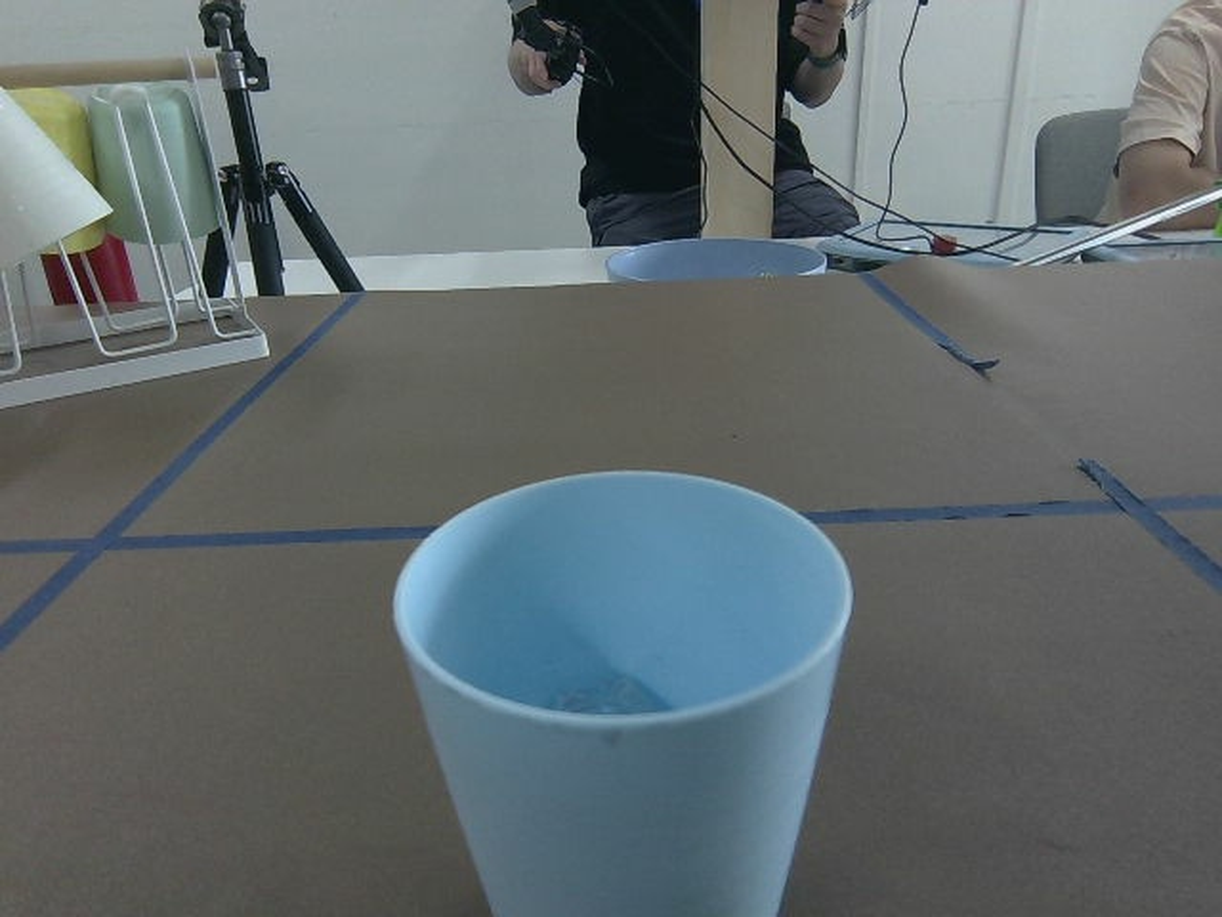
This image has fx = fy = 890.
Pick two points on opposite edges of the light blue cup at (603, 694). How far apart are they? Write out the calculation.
Actual span ≈ 6.6 cm
Edges: (419, 694), (831, 694)
Span in pixels = 831 - 419 = 412 px
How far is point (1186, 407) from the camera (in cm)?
42.7
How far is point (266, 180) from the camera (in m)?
0.819
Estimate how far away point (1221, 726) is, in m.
0.230
